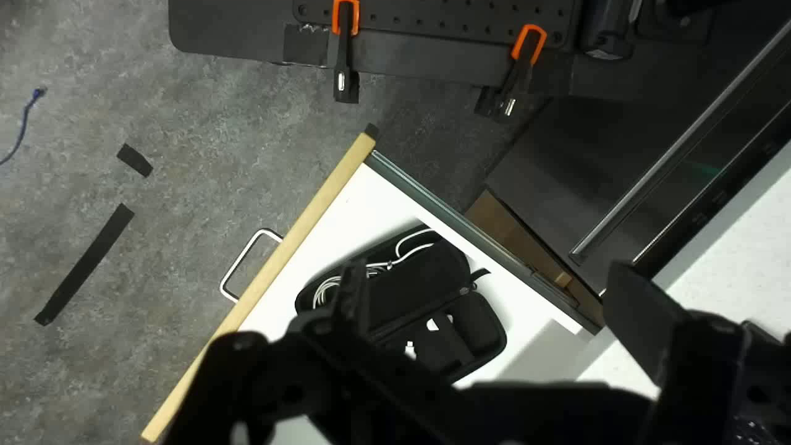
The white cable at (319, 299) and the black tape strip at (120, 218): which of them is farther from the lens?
The black tape strip is more distant.
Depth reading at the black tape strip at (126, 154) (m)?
I'd estimate 1.31 m.
